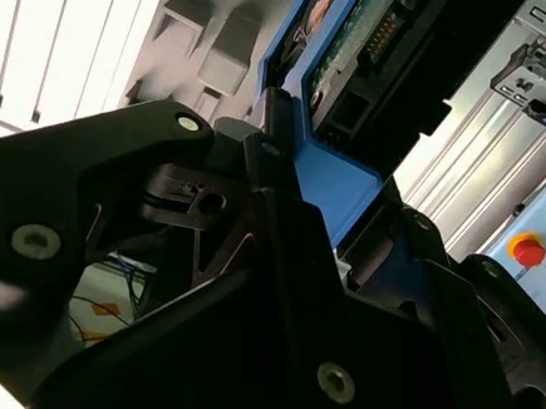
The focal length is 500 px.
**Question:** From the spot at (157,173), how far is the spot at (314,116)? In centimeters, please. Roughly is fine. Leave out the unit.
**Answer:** 6

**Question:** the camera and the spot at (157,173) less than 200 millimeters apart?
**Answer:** yep

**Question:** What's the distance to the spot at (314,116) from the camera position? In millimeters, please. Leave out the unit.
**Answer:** 142

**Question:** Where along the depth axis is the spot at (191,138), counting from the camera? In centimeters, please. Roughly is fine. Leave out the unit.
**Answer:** 11

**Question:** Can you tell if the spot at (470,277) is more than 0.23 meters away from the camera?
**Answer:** nope

